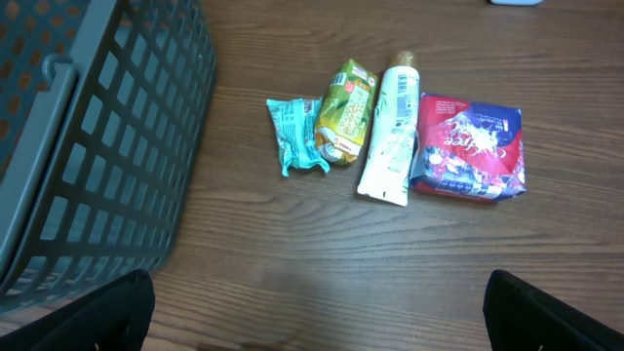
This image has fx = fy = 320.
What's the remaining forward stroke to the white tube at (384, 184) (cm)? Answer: about 29.4 centimeters
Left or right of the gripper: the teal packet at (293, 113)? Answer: left
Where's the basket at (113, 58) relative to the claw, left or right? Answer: left
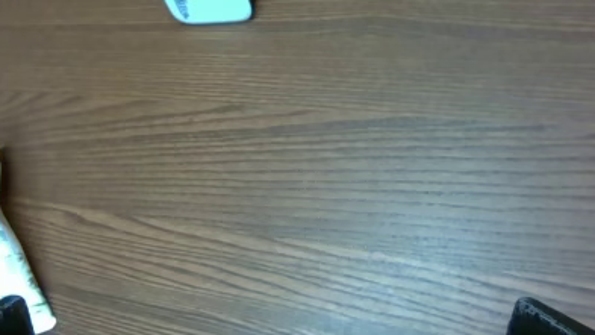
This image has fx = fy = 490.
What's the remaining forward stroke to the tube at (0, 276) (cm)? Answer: about 27.5 centimeters
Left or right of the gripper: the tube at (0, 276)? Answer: left
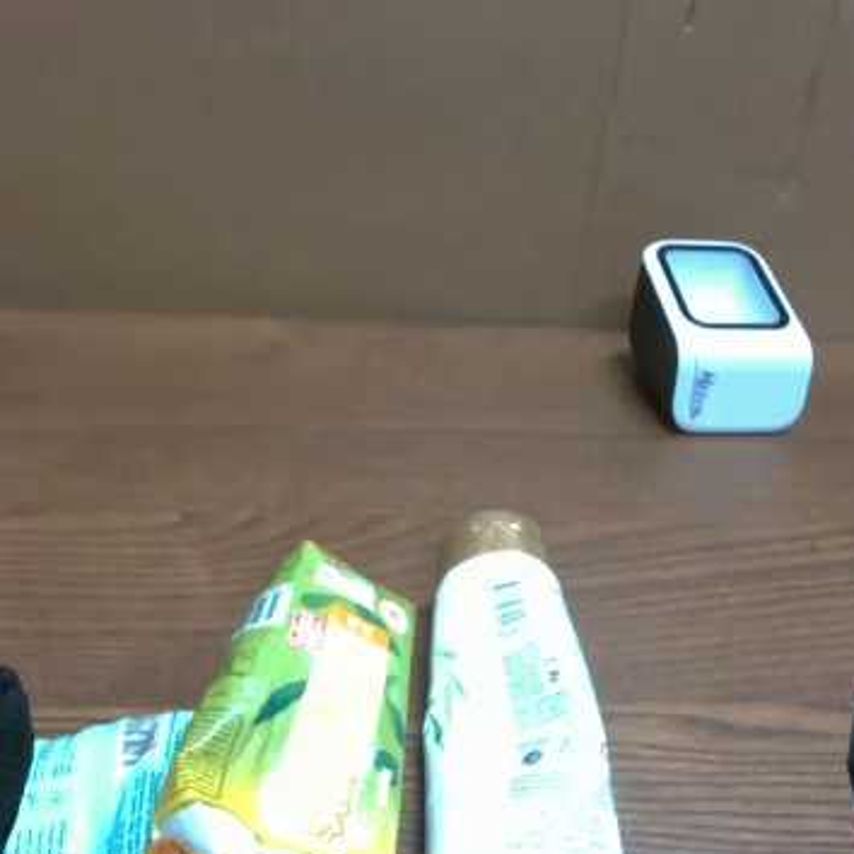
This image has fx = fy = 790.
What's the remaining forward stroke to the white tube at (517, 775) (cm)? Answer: about 9.6 centimeters
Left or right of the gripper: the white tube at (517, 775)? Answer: right
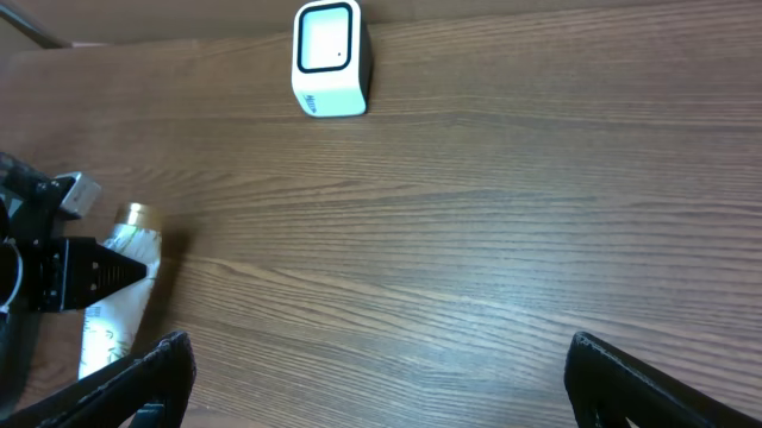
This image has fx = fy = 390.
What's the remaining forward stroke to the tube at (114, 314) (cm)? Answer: about 24.7 centimeters
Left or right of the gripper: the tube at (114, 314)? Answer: left
